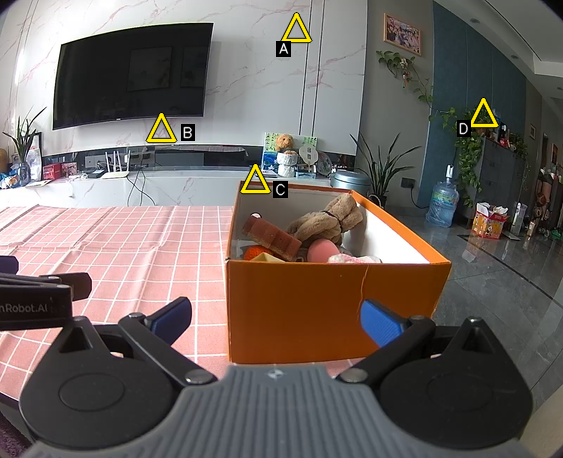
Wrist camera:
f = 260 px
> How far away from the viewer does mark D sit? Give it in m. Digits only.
1.80
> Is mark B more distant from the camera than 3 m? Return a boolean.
false
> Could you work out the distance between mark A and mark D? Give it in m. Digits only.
1.96
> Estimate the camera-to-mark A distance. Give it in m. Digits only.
1.48
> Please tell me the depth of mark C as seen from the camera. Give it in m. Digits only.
1.62
